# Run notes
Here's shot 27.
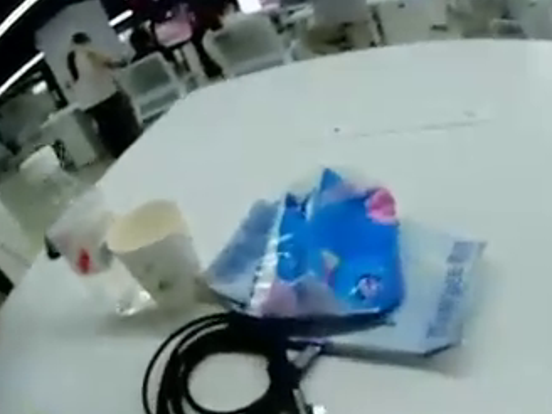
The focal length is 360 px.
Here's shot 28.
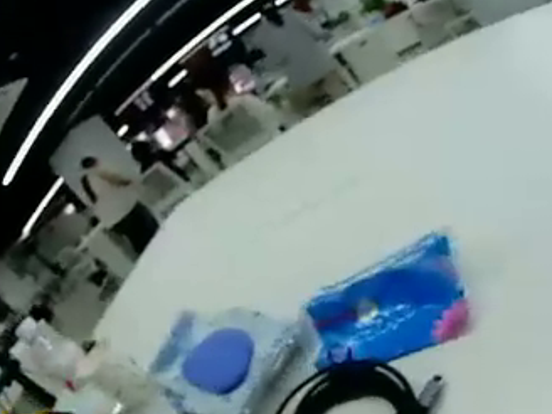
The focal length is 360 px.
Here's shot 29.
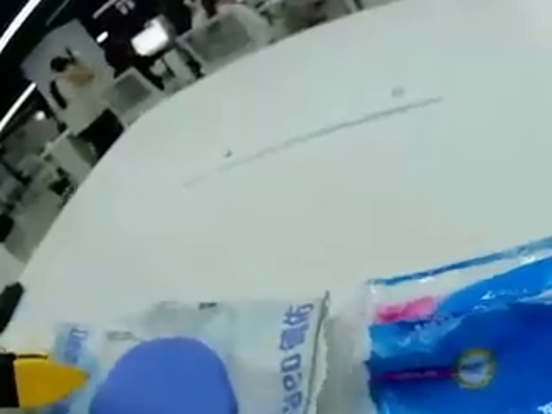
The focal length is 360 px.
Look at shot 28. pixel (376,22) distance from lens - 3001 mm
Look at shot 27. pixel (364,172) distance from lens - 394 mm
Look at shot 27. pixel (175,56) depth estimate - 3100 mm
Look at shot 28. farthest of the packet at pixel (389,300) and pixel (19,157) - pixel (19,157)
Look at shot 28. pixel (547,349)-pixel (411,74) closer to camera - pixel (547,349)
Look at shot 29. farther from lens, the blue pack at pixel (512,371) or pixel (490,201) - pixel (490,201)
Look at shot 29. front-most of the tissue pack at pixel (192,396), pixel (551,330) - pixel (551,330)
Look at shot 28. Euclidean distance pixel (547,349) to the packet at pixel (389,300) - 132 mm
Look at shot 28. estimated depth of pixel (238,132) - 2566 mm
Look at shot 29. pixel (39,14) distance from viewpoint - 3693 mm
